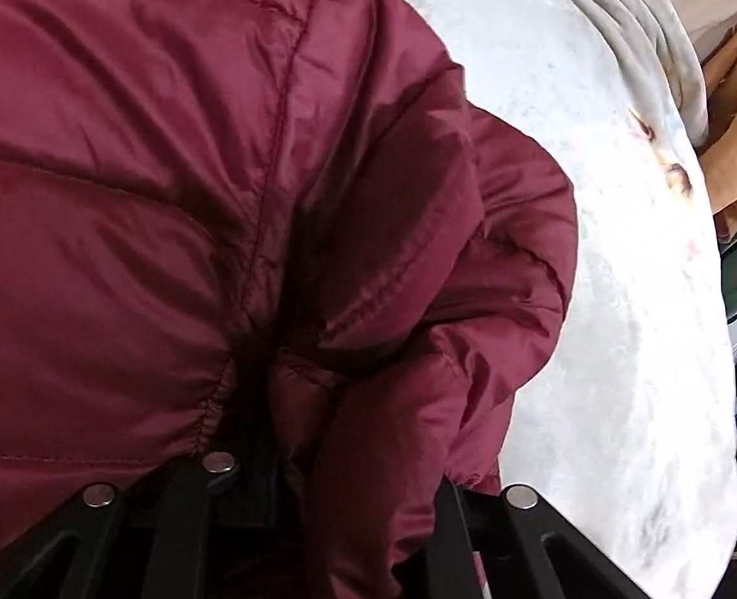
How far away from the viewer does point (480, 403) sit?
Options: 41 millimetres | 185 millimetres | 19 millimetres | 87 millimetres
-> 87 millimetres
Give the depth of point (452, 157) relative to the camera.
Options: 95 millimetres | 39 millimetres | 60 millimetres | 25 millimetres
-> 95 millimetres
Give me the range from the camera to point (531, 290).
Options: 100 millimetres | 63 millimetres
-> 100 millimetres
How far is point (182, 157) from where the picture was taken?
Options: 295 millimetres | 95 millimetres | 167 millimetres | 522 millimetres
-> 95 millimetres
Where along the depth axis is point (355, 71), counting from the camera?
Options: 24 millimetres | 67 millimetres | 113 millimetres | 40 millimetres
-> 113 millimetres
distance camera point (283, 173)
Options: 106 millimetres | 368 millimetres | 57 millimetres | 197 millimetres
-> 106 millimetres
